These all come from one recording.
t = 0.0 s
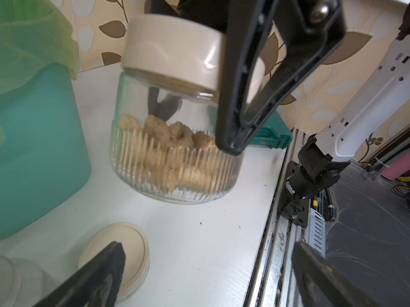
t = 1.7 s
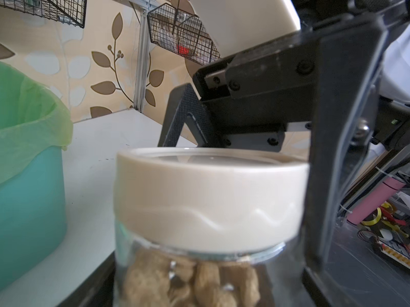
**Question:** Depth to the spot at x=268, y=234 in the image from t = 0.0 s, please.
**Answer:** Approx. 36.2 cm.

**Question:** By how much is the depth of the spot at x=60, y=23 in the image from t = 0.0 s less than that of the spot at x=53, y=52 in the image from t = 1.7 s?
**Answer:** 32.8 cm.

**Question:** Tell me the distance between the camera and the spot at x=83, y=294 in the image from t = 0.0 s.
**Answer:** Approx. 6.7 cm.

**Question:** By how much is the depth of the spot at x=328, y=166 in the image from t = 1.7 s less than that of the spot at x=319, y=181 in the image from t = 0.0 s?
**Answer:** 30.2 cm.

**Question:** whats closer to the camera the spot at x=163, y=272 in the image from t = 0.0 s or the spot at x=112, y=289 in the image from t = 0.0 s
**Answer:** The spot at x=112, y=289 in the image from t = 0.0 s.

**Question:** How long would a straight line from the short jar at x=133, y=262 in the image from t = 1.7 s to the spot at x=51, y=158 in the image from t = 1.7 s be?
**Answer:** Approx. 24.9 cm.

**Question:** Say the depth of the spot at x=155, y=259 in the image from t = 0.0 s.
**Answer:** Approx. 28.4 cm.

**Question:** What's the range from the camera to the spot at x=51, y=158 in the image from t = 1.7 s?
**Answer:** Approx. 22.9 cm.

